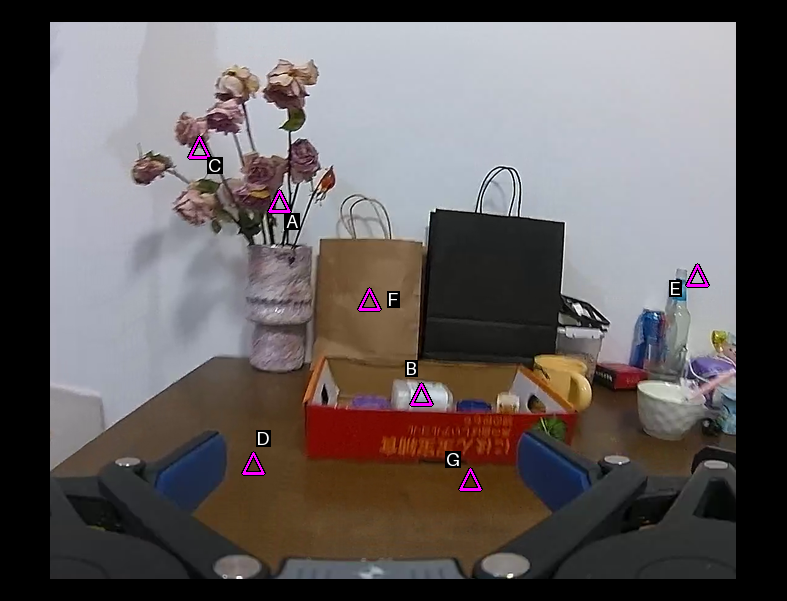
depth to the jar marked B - 65.0 cm
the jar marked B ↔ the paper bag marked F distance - 28.0 cm
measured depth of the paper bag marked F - 87.8 cm
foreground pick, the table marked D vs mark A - the table marked D
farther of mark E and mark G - mark E
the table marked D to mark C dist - 57.9 cm
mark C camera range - 75.5 cm
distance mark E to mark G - 84.5 cm
